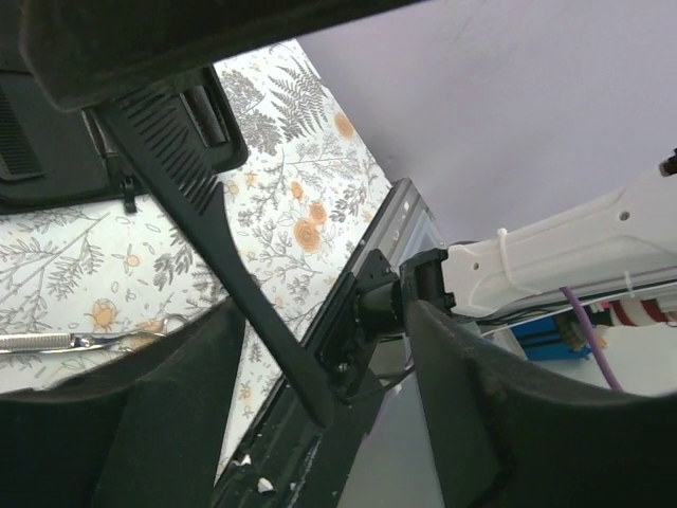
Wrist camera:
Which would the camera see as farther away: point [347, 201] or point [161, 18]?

point [347, 201]

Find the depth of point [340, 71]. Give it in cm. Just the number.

62.2

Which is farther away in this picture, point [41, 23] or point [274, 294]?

point [274, 294]

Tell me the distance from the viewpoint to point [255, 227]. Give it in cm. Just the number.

42.8

